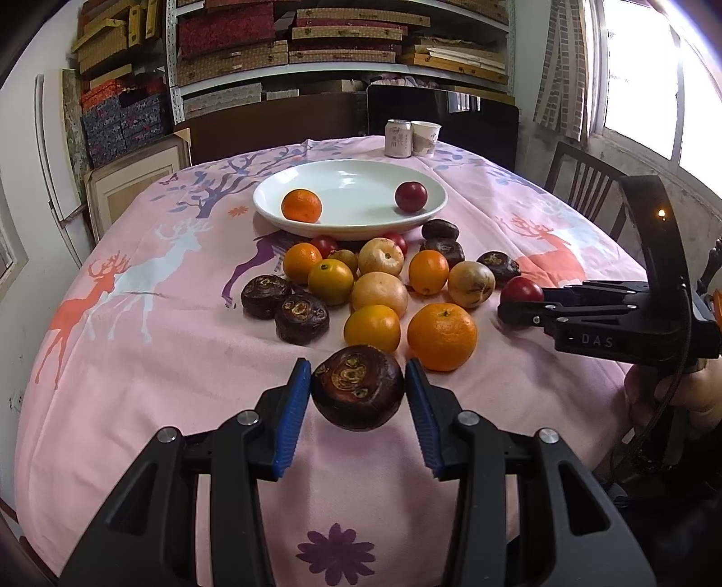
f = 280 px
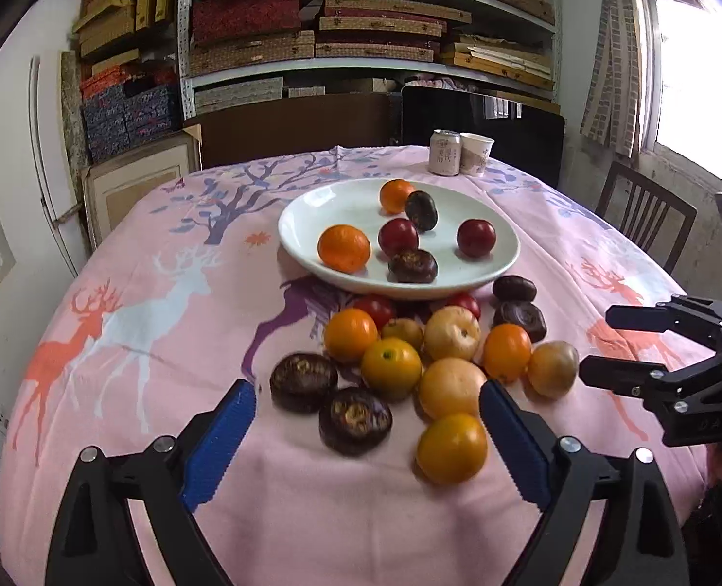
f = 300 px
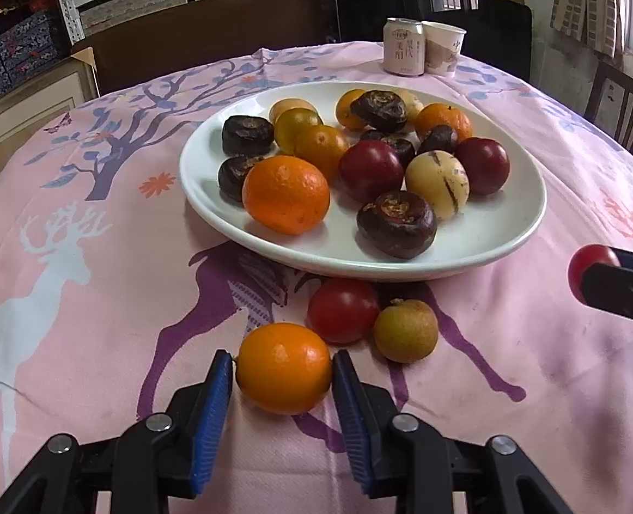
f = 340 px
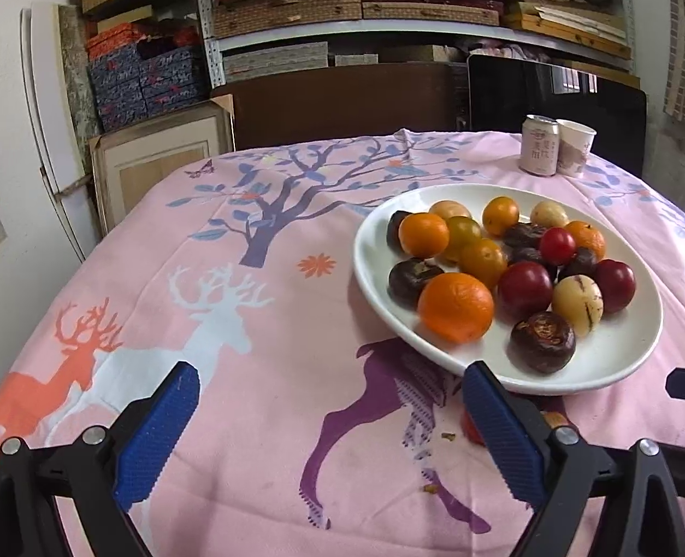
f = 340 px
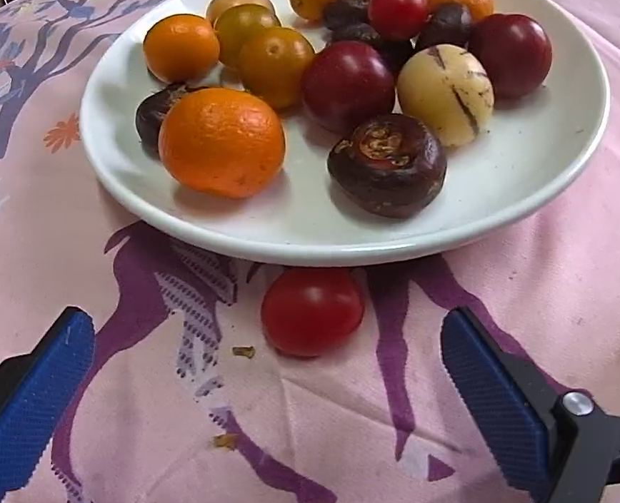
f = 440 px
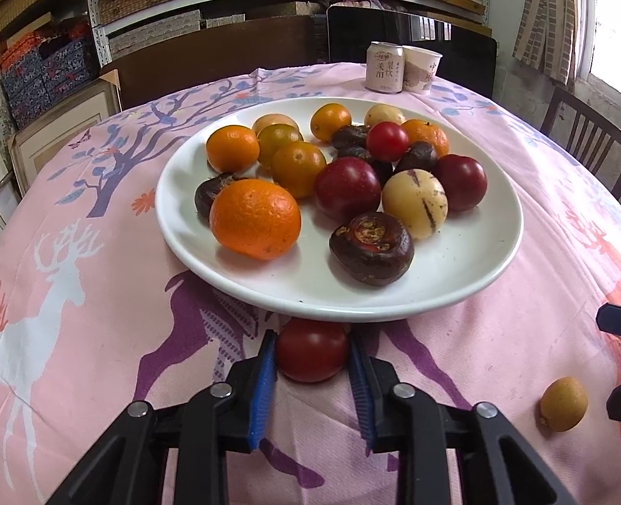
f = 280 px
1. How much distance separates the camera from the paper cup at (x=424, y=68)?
36.9 cm
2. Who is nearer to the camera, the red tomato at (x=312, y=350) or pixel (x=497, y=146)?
the red tomato at (x=312, y=350)
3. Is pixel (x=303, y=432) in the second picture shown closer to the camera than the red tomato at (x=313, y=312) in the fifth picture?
no
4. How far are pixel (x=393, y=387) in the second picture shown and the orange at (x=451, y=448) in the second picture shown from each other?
5.3 cm
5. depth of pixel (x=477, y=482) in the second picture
13.1 cm
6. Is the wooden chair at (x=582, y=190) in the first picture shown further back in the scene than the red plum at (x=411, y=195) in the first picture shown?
yes
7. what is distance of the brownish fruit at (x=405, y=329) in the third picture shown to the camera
13.1 cm
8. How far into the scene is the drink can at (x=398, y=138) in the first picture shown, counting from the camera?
55.5 cm
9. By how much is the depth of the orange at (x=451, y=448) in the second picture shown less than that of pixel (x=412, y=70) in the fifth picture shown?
3.3 cm
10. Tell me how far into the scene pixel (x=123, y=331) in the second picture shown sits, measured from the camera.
21.4 cm
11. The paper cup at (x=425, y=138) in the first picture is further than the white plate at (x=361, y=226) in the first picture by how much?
30.5 cm
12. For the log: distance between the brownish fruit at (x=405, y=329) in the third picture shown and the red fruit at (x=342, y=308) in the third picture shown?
2.8 cm
